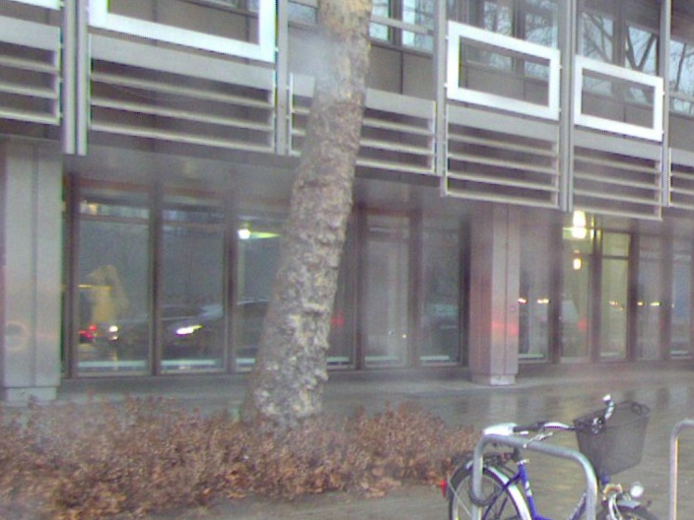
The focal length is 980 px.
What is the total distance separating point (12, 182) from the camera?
43.0ft

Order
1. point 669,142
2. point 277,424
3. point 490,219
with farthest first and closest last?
1. point 669,142
2. point 490,219
3. point 277,424

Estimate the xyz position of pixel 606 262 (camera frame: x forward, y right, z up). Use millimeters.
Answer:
(23222, 6289, -8)

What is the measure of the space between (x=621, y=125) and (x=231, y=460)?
36.1 feet

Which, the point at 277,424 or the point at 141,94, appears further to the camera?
the point at 141,94

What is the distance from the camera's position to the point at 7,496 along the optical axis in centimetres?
648

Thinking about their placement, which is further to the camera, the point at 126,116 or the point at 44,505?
the point at 126,116

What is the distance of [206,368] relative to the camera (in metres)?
17.2

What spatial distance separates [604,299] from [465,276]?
22.1 feet

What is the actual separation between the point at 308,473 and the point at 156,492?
136 centimetres

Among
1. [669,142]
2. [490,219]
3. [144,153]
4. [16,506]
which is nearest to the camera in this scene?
[16,506]

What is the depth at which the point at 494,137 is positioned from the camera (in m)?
16.3

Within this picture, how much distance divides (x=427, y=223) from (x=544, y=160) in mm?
4750

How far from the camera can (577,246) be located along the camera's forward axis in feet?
79.3

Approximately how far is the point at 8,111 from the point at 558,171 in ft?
26.3

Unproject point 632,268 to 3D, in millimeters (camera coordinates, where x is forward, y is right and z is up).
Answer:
(22452, 6691, -144)

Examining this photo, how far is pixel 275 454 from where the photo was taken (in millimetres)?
7441

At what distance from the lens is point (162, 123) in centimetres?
1357

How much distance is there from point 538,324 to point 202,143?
33.2 ft

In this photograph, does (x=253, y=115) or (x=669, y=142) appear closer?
(x=253, y=115)

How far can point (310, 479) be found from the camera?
7728 mm

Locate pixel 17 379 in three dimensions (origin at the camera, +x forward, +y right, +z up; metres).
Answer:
(13.01, -3.88, -1.43)

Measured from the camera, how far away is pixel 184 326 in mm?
28696
